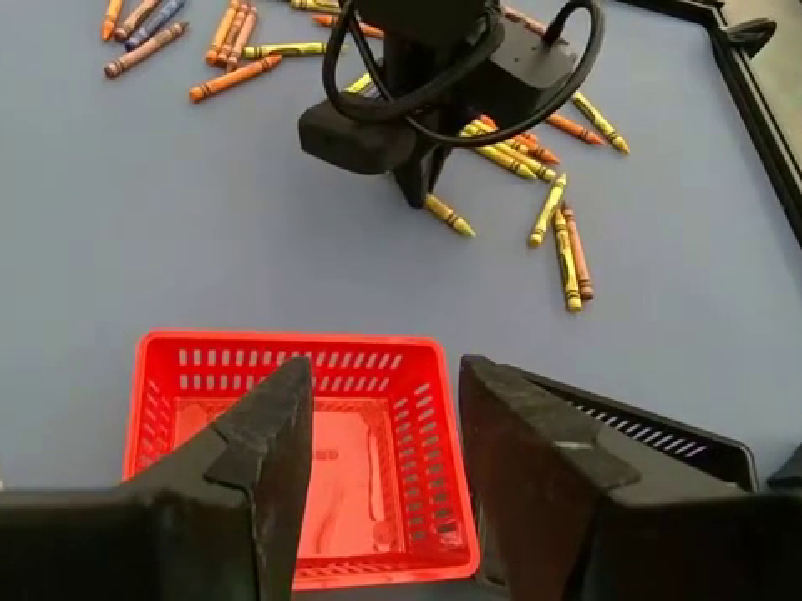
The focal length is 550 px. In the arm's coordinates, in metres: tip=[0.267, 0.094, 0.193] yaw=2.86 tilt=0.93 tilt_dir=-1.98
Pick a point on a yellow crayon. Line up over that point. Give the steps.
Yellow crayon: at (548, 209)
Going straight down, the gripper lands at: (284, 538)
Error right in the picture ≈ 0.194 m
Error up in the picture ≈ 0.243 m
Picture right, in the arm's axes = (cos(yaw), sin(yaw)) = (cos(2.86), sin(2.86)) = (-0.961, 0.278)
Picture up, in the arm's axes = (-sin(yaw), cos(yaw)) = (-0.278, -0.961)
Move = error right × picture right + error up × picture up = 0.194 × (-0.961, 0.278) + 0.243 × (-0.278, -0.961) = (-0.254, -0.180) m
Goal = tip + move = (0.267, 0.094) + (-0.254, -0.180) = (0.013, -0.086) m
Length of the move = √((-0.254)² + (-0.180)²) = 0.311 m
Lined up before the move (within 0.02 m)? 0.311 ≥ 0.02, so no
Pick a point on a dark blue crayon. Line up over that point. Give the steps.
Dark blue crayon: at (137, 40)
Going straight down, the gripper lands at: (284, 538)
Error right in the picture ≈ -0.138 m
Error up in the picture ≈ 0.357 m
Picture right, in the arm's axes = (cos(yaw), sin(yaw)) = (cos(2.86), sin(2.86)) = (-0.961, 0.278)
Picture up, in the arm's axes = (-sin(yaw), cos(yaw)) = (-0.278, -0.961)
Move = error right × picture right + error up × picture up = -0.138 × (-0.961, 0.278) + 0.357 × (-0.278, -0.961) = (0.033, -0.381) m
Goal = tip + move = (0.267, 0.094) + (0.033, -0.381) = (0.300, -0.287) m
Length of the move = √(0.033² + (-0.381)²) = 0.382 m
Lined up before the move (within 0.02 m)? 0.382 ≥ 0.02, so no
